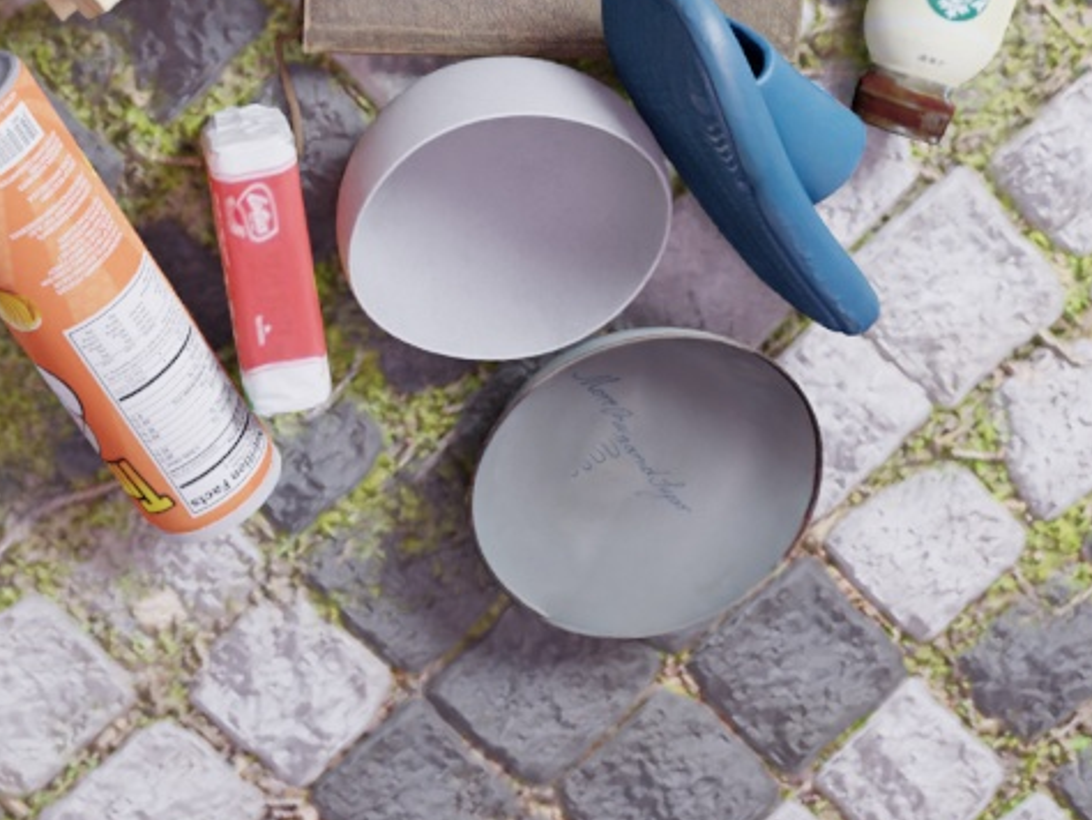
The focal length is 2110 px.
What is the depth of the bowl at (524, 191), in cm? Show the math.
Edge pixels: (335, 212), (672, 212)
Real span: about 13.7 cm
Span in the image = 672 - 335 = 337 px
Distance from the camera = focal length * real span / span in the image = 2110 * 13.7 / 337 = 85.8 cm
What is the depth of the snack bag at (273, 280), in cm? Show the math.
Edge pixels: (243, 105), (293, 414)
Real span: about 12.8 cm
Span in the image = sqrt((293 - 243)^2 + (414 - 105)^2) = 313 px
Distance from the camera = focal length * real span / span in the image = 2110 * 12.8 / 313 = 86.3 cm
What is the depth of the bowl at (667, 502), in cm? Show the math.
Edge pixels: (471, 483), (821, 483)
Real span: about 15.0 cm
Span in the image = 821 - 471 = 350 px
Distance from the camera = focal length * real span / span in the image = 2110 * 15.0 / 350 = 90.4 cm
